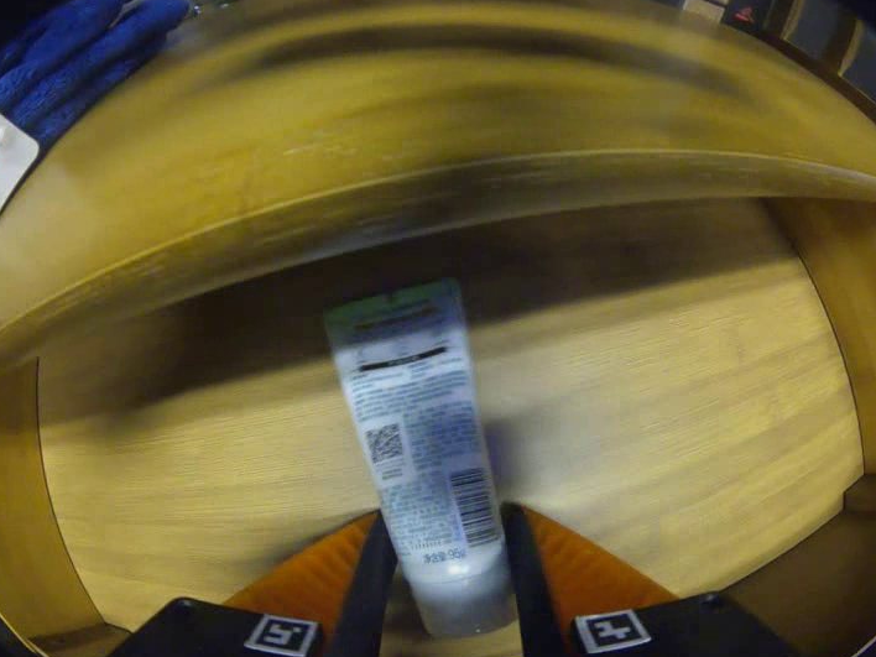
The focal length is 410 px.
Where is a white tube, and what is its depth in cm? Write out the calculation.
Pixel: (400, 342)
Edges: (372, 476), (485, 451)
Apparent size = √((485 − 372)² + (476 − 451)²) = 116 px
True size ≈ 3.5 cm
Distance = focal length × true size / apparent size = 410 × 3.5 / 116 = 12.4 cm
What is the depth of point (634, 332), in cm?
14.2
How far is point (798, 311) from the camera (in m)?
0.142
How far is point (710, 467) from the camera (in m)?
0.139
